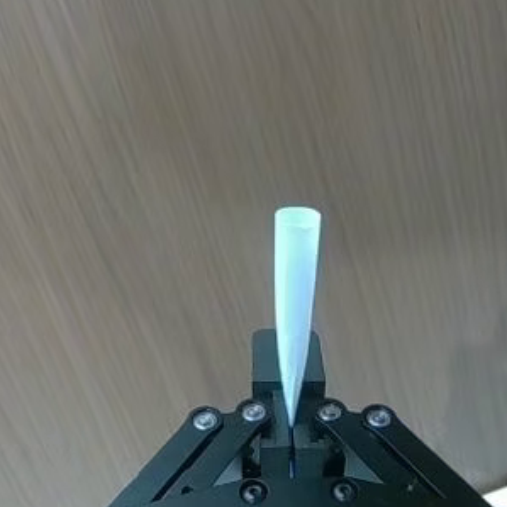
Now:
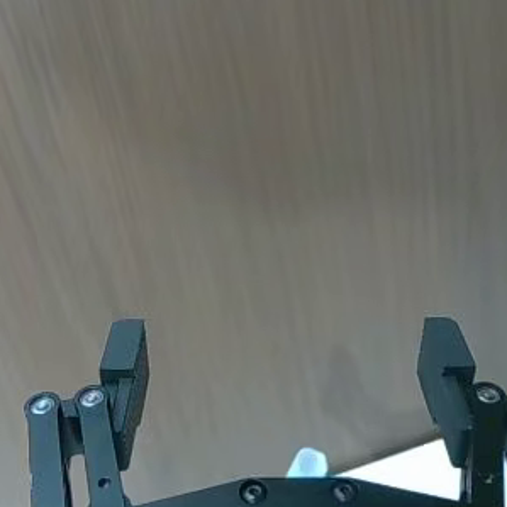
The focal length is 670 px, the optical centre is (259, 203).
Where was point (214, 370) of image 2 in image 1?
hidden
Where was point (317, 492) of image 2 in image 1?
on the gripper
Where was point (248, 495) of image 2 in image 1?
on the gripper
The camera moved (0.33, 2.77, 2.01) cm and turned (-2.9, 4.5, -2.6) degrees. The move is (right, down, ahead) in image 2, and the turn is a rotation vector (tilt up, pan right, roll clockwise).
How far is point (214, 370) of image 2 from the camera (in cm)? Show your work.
Match in image 1: hidden, so can't triangulate
Depth by eye ≈ 35.9 cm
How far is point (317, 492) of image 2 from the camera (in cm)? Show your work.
Match in image 1: it moves with the camera, so can't triangulate
Depth by eye ≈ 12.3 cm
